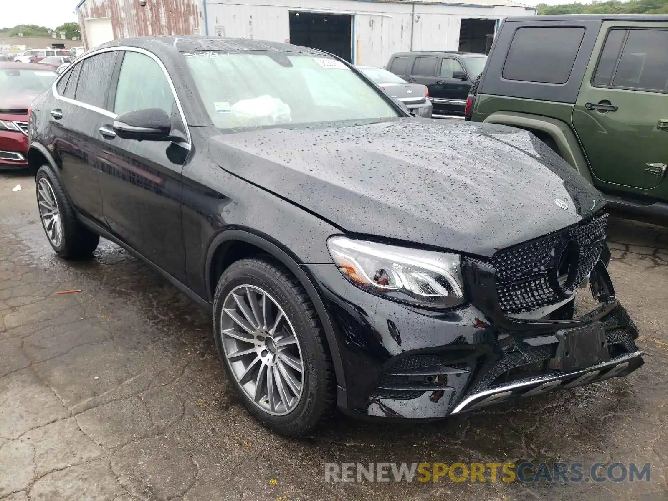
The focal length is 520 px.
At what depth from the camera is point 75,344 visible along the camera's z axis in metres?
3.12

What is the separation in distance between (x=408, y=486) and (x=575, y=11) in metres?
37.0

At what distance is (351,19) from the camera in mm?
20016

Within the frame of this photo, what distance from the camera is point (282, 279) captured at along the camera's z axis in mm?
2072

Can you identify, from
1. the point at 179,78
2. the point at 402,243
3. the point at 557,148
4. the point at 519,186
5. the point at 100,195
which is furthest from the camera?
the point at 557,148

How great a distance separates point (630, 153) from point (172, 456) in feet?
13.8

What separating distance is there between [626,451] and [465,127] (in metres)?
1.79

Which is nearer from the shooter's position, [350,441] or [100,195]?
[350,441]

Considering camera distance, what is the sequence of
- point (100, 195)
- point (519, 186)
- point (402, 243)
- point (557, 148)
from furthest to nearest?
1. point (557, 148)
2. point (100, 195)
3. point (519, 186)
4. point (402, 243)

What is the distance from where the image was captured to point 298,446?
7.50ft

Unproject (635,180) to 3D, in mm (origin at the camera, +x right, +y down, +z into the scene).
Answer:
(2548, -594, 4367)

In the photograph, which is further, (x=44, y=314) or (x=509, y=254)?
(x=44, y=314)

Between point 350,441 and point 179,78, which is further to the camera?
point 179,78

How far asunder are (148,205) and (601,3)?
41.3m

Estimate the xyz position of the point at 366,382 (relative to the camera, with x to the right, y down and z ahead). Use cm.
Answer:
(12, 48, 189)

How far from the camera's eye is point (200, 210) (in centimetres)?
248

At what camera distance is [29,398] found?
8.57 ft

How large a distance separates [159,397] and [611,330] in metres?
2.15

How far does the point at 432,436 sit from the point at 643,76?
3.77 meters

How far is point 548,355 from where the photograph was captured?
1.96 m

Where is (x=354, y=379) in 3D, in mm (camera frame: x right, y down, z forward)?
(75, 478, 1912)

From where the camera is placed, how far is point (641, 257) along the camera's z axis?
4441 mm

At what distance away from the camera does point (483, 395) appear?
186cm
